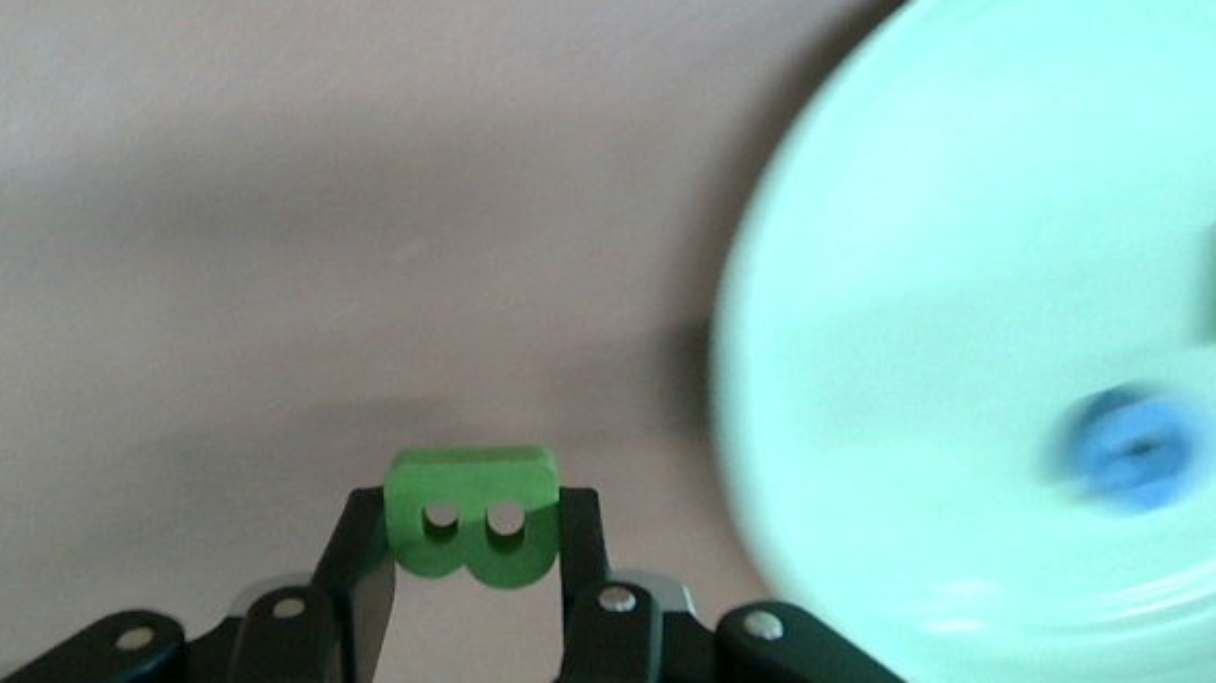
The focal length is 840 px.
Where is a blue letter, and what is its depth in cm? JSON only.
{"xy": [1130, 452], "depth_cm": 20.6}
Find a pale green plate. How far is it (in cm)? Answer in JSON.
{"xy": [956, 246], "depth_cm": 20.1}
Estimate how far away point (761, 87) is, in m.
0.197
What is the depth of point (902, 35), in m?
0.174
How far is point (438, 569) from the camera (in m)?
0.147
